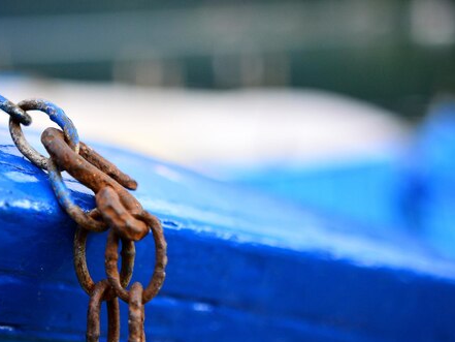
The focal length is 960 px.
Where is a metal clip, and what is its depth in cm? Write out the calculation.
Pixel: (100, 184)
Edge pixels: (47, 128), (147, 232)
Span in pixels = sqrt((147 - 47)^2 + (232 - 128)^2) = 144 px
Real span ≈ 5.5 cm
Depth = focal length * real span / span in pixels = 960 * 5.5 / 144 = 36.7 cm
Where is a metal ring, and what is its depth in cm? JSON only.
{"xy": [136, 331], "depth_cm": 34.2}
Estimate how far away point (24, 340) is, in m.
0.41
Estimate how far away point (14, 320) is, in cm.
39.5
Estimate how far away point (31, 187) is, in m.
0.38
